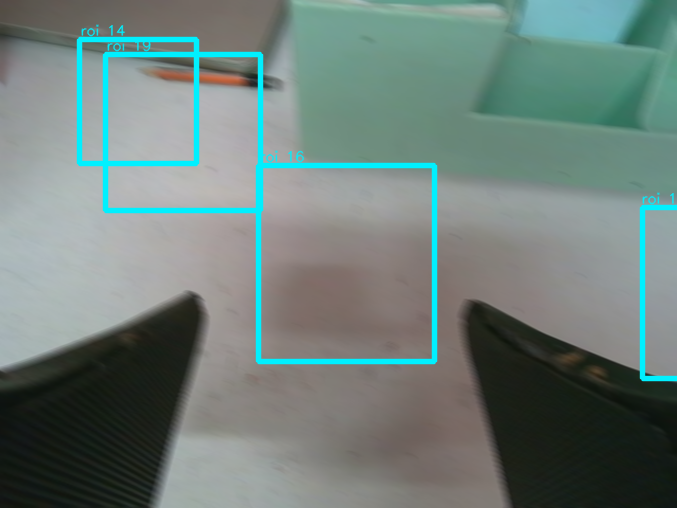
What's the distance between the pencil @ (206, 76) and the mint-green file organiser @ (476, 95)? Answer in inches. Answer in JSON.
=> {"answer_in": 6.4}
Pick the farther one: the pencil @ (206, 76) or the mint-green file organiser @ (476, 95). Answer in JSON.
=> {"answer": "pencil"}
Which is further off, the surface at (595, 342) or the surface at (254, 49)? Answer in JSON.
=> {"answer": "surface at (254, 49)"}
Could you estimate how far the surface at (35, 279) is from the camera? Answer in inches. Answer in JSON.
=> {"answer_in": 7.8}
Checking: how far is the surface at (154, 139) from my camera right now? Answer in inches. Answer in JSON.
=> {"answer_in": 9.4}
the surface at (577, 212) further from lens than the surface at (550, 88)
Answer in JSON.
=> {"answer": true}
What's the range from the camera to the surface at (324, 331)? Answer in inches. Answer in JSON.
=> {"answer_in": 7.6}
